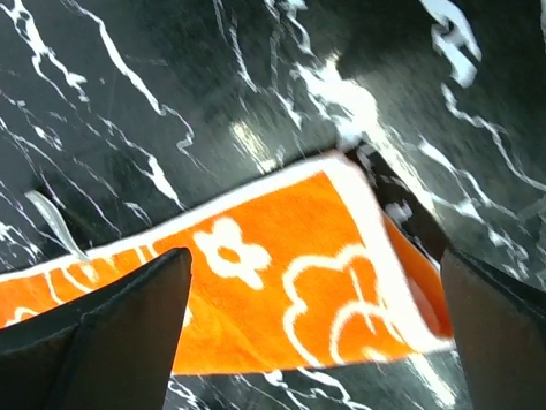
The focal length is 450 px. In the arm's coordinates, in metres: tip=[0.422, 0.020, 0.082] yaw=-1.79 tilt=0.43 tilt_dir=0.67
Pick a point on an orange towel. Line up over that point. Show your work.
Orange towel: pixel (301, 283)
Spot straight below the gripper: (370, 155)
Gap right in the picture ≈ -0.034 m
Gap up in the picture ≈ -0.085 m
Picture right, in the arm's axes = (cos(yaw), sin(yaw)) = (cos(-1.79), sin(-1.79)) = (-0.217, -0.976)
Picture up, in the arm's axes = (-sin(yaw), cos(yaw)) = (0.976, -0.217)
Move = gap right × picture right + gap up × picture up = -0.034 × (-0.217, -0.976) + (-0.085) × (0.976, -0.217) = (-0.076, 0.052) m
Goal = tip + move = (0.422, 0.020) + (-0.076, 0.052) = (0.346, 0.072) m
Length of the move = √((-0.076)² + 0.052²) = 0.092 m
Lined up before moving (within 0.02 m)? 0.092 ≥ 0.02, so no
